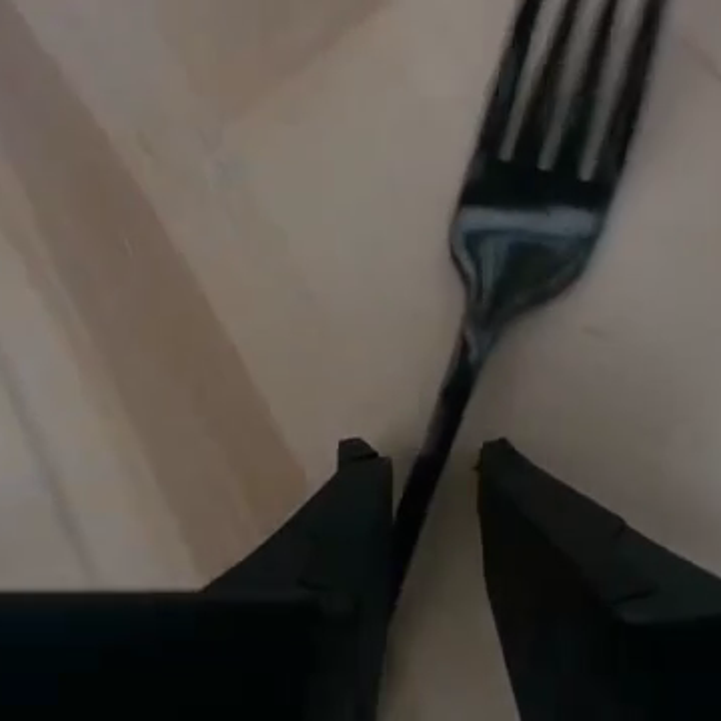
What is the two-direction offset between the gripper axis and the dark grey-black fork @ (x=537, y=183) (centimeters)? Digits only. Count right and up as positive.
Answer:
(1.3, 4.8)
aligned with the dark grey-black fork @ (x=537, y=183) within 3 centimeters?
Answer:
No.
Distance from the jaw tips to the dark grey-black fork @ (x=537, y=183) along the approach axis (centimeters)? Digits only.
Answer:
0.8
